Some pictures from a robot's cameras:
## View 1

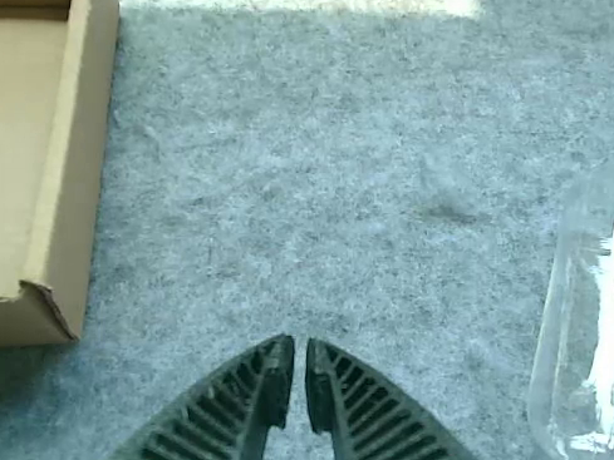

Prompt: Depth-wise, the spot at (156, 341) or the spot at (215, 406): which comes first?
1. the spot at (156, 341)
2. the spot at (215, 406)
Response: 2

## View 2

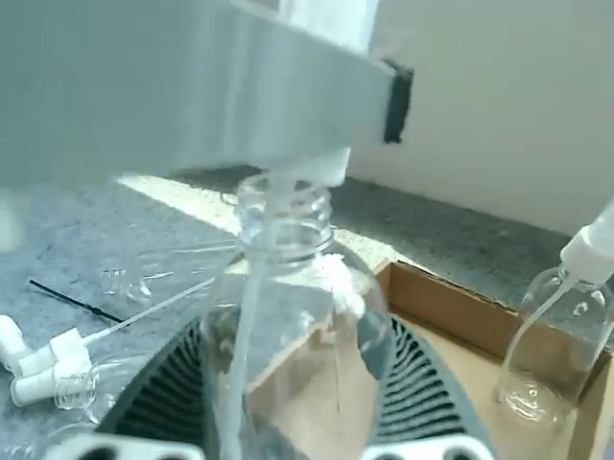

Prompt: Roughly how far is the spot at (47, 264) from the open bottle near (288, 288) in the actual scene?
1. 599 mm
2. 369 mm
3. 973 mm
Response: 2

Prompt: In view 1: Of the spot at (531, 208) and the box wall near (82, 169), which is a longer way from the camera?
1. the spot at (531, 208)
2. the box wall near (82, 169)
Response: 1

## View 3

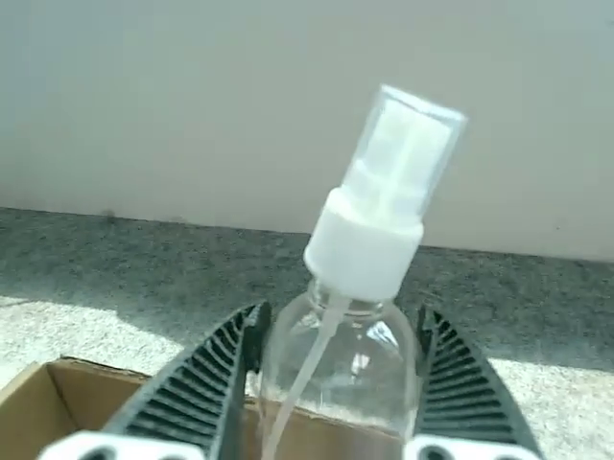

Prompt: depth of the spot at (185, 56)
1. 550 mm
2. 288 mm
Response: 2

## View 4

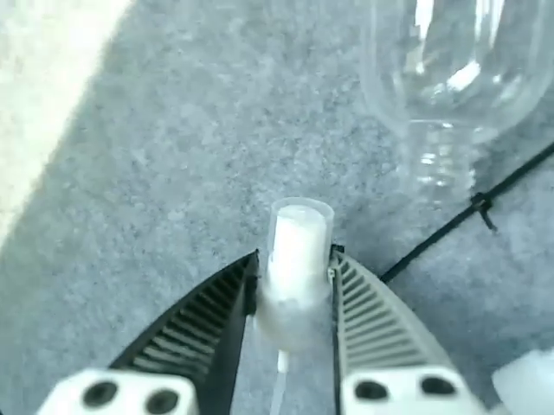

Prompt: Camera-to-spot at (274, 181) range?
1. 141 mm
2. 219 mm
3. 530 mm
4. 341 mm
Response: 1

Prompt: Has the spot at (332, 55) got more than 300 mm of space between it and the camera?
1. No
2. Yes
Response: 1

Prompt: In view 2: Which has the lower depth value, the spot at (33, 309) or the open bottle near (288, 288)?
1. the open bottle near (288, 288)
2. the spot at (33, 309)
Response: 1

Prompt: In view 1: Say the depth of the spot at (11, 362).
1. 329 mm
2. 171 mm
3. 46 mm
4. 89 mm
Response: 2

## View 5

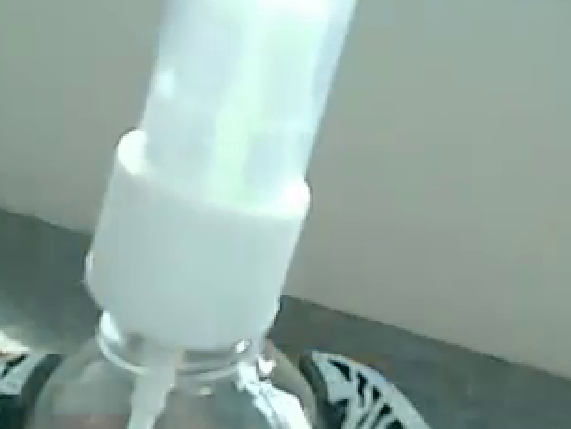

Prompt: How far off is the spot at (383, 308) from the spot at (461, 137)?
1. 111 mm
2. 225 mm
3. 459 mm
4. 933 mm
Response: 1

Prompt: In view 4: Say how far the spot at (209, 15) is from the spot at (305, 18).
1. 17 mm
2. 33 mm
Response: 2

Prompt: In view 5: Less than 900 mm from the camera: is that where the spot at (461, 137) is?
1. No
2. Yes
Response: 2

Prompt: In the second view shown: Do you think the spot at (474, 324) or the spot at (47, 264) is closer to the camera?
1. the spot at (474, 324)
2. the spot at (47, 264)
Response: 1

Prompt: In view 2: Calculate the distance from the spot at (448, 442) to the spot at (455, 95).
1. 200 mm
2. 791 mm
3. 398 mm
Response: 3

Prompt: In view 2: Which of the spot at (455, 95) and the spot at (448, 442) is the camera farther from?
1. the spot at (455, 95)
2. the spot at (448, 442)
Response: 1

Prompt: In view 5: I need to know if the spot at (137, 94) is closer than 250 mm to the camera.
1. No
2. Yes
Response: 1

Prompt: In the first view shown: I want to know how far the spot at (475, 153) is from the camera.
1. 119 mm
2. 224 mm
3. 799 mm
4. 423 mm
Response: 2

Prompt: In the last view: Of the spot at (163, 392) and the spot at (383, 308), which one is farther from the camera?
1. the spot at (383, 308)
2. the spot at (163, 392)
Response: 1

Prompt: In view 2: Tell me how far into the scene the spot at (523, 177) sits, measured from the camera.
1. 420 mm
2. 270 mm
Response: 1

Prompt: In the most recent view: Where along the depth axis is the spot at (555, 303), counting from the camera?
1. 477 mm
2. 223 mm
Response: 1

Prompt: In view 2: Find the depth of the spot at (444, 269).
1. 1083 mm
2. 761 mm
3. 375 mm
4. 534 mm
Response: 3

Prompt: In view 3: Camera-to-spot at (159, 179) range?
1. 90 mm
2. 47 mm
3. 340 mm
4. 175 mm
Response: 3

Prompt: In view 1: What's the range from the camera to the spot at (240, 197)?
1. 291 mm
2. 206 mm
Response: 2

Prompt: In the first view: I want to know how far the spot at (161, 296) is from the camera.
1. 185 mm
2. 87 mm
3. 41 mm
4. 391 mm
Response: 1

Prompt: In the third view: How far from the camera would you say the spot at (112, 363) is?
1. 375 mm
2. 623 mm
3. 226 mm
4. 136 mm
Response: 3

